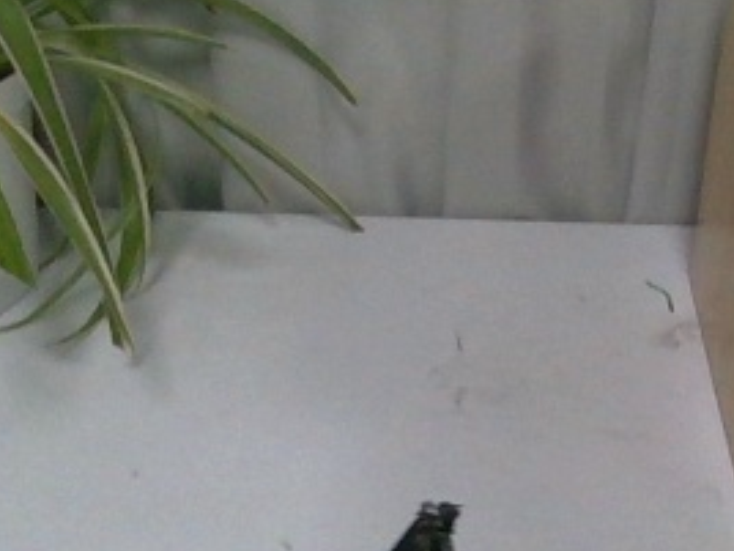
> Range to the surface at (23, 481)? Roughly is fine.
Roughly 51 cm.
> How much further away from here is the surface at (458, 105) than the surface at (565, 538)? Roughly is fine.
I'd say 21 cm.
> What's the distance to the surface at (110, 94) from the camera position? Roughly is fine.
60 cm or so.
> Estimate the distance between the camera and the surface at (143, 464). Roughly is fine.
Looks like 51 cm.
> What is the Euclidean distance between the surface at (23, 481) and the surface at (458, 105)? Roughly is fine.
It's about 33 cm.
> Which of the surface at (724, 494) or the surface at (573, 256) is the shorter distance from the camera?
The surface at (724, 494), by the look of it.
